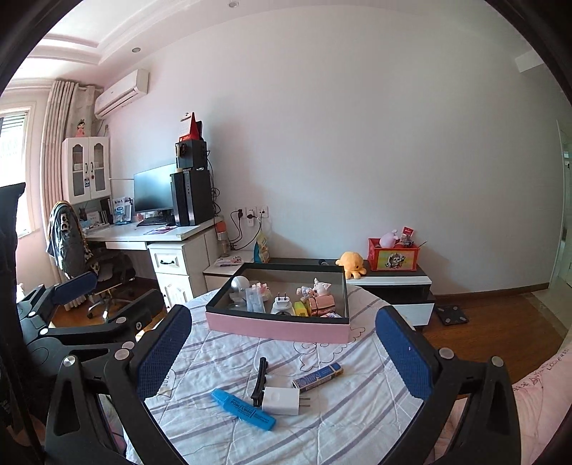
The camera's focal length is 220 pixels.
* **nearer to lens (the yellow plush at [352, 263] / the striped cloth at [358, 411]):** the striped cloth
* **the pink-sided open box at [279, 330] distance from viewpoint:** 0.39m
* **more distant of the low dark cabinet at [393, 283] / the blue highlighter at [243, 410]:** the low dark cabinet
